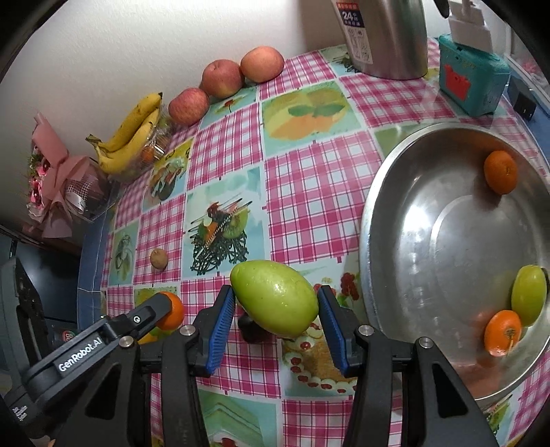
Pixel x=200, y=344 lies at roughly 7.1 centimeters from the camera.
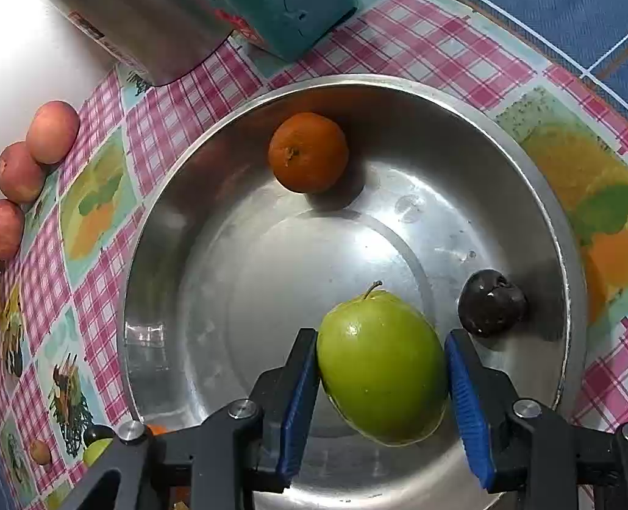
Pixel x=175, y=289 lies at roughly 21.7 centimeters from the camera.
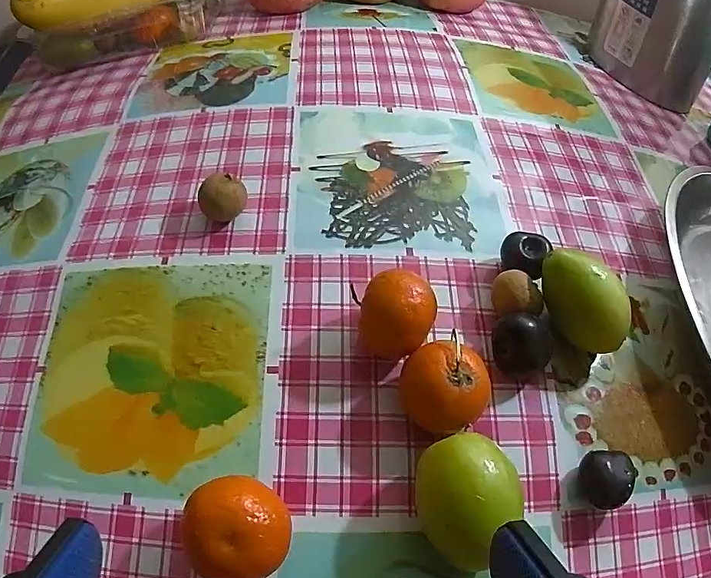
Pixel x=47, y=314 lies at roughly 20.9 centimeters from the camera.
